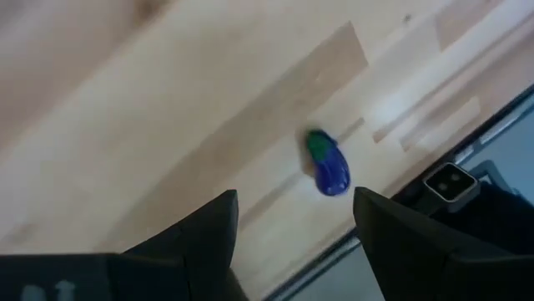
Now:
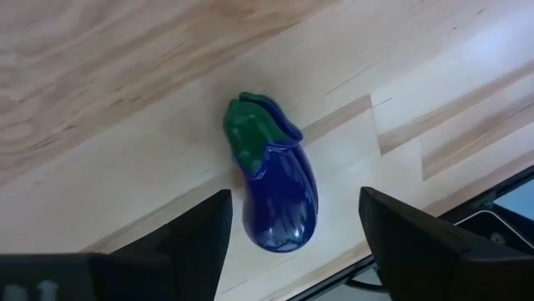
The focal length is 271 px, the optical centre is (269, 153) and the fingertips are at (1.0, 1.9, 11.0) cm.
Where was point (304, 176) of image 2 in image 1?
[342, 160]
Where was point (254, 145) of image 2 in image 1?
[321, 152]
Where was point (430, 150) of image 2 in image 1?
[403, 135]
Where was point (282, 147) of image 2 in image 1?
[331, 150]
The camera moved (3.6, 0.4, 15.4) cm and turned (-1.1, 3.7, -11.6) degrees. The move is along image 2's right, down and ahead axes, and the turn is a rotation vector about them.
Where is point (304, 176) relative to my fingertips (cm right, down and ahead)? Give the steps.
Same point in image 1: (342, 160)
Lens distortion: small
Without the rotation = (342, 160) rotated by (1.1, -3.7, 11.6) degrees = (321, 167)
Parallax in x = 321 - 304 = 17 px
Pixels from centre = 321 - 269 = 52 px
Depth = (focal length · move right - pixels from centre · move ahead) / parallax = (271 · 3.6 - 52 · 15.4) / 17 = (975.6 - 800.8) / 17 = 174.8 / 17 = 10.3 cm
Right of the camera = (x - centre x) · depth / focal length = (304 - 269) · 10.3 / 271 = 1.3 cm
Down from the camera = (y - centre y) · depth / focal length = (176 - 153) · 10.3 / 271 = 0.9 cm
Offset = (right, down, depth) - fingertips = (1.3, 0.9, 10.3) - (1.0, 1.9, 11.0) = (0.3, -1.0, -0.7) cm
Would the fingertips close on that exact spot? maybe
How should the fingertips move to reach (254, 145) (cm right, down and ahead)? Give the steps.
Same point in image 1: (321, 152)
Lens distortion: small
Without the rotation = (321, 152) rotated by (1.1, -3.7, 11.6) degrees = (303, 155)
Parallax in x = 303 - 254 = 49 px
Pixels from centre = 303 - 269 = 34 px
Depth = (focal length · move right - pixels from centre · move ahead) / parallax = (271 · 3.6 - 34 · 15.4) / 49 = (975.6 - 523.6) / 49 = 452 / 49 = 9.2 cm
Right of the camera = (x - centre x) · depth / focal length = (254 - 269) · 9.2 / 271 = -0.5 cm
Down from the camera = (y - centre y) · depth / focal length = (145 - 153) · 9.2 / 271 = -0.3 cm
Offset = (right, down, depth) - fingertips = (-0.5, -0.3, 9.2) - (1.0, 1.9, 11.0) = (-1.5, -2.2, -1.8) cm
Would the fingertips close on that exact spot? no
